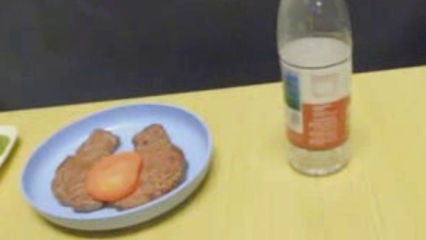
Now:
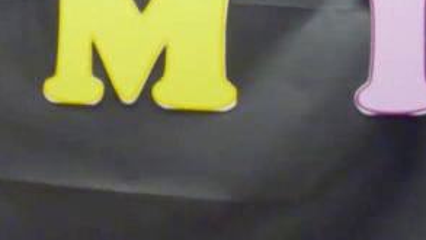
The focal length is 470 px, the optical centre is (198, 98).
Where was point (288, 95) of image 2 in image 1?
out of view
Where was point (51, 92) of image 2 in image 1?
out of view
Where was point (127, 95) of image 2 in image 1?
out of view
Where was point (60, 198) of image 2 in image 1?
out of view
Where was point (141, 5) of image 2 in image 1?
out of view
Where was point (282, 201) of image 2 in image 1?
out of view
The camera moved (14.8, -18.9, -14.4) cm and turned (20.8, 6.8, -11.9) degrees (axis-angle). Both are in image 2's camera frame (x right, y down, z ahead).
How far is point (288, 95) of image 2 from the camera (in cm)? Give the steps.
Match in image 1: out of view, so can't triangulate
Estimated depth ≈ 81.6 cm
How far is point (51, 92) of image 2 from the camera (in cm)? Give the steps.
Match in image 1: out of view, so can't triangulate
Estimated depth ≈ 84.2 cm
